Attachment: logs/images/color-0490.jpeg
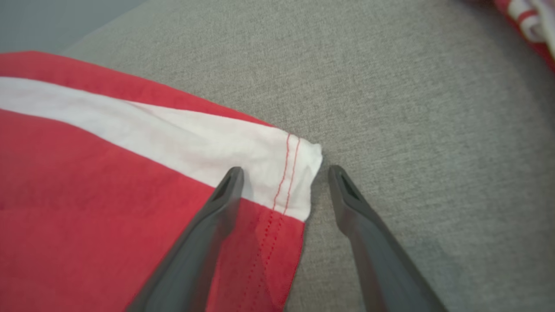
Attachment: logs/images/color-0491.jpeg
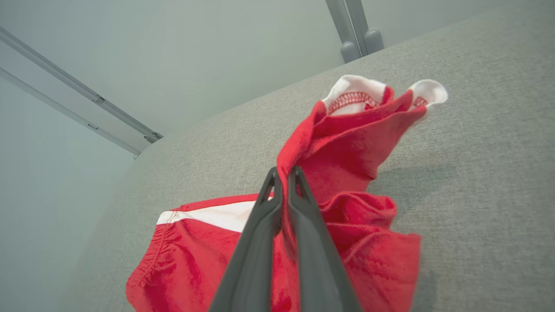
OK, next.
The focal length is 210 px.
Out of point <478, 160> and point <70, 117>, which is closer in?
Point <478, 160> is nearer the lens.

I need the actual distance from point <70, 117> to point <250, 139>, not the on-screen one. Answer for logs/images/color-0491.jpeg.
Close to 938 millimetres.

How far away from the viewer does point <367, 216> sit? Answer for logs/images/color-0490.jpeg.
Depth: 75 millimetres.

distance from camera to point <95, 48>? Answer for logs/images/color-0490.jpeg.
Depth: 240 millimetres.

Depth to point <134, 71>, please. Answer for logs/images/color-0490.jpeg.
Roughly 180 millimetres.

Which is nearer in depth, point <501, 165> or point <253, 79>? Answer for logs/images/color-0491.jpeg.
Point <501, 165> is in front.

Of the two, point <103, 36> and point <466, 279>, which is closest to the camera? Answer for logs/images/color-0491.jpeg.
Point <466, 279>, I think.

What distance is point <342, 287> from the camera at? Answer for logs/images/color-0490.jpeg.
Around 86 millimetres.

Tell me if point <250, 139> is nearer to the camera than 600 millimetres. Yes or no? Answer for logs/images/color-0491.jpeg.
Yes.

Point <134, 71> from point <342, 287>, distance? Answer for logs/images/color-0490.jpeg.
They're about 218 millimetres apart.

